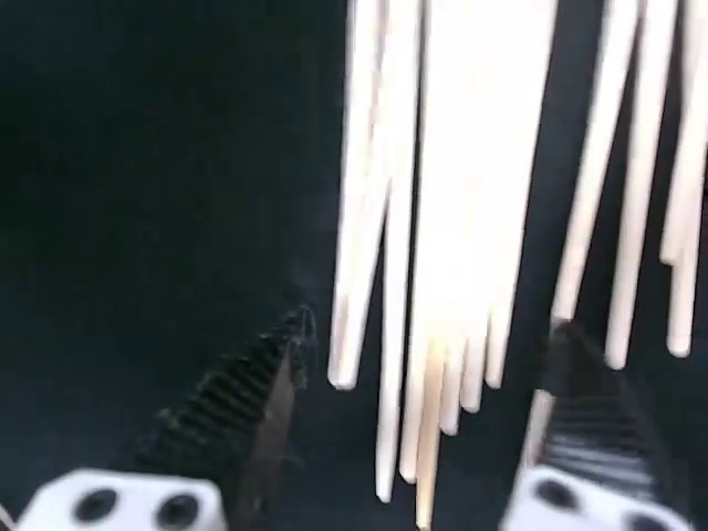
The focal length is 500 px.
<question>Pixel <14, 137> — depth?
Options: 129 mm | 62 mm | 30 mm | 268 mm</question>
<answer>129 mm</answer>
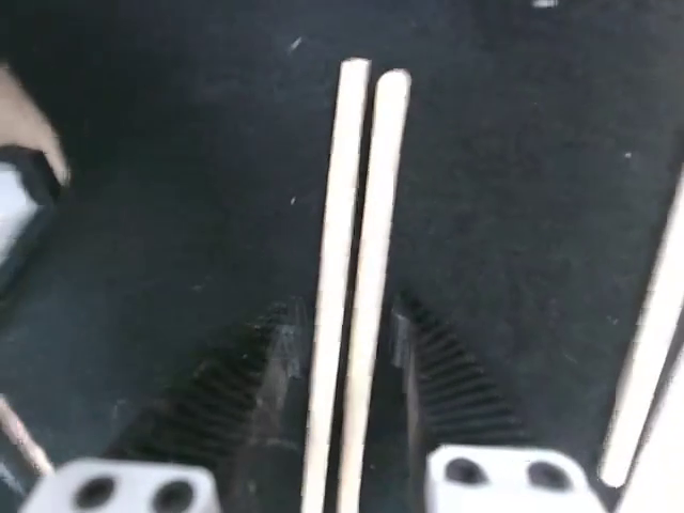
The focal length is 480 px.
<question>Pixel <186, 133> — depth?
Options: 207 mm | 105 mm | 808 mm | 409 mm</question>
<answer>105 mm</answer>
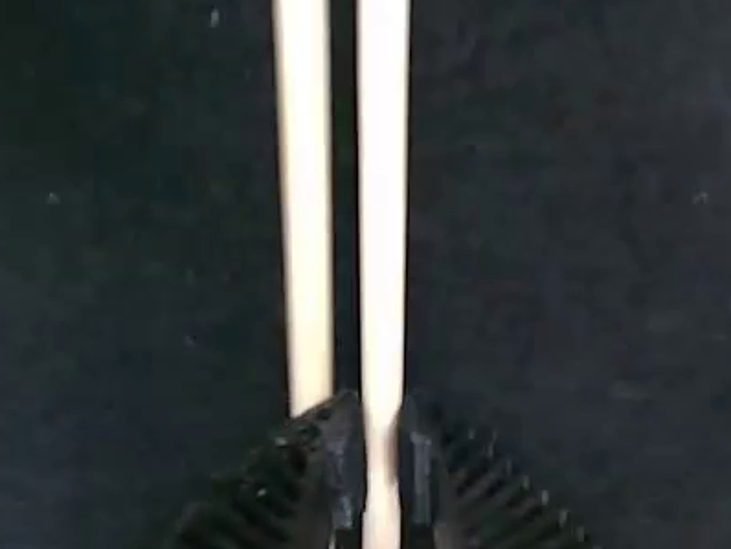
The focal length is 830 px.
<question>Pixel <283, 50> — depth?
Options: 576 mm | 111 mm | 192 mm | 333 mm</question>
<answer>111 mm</answer>
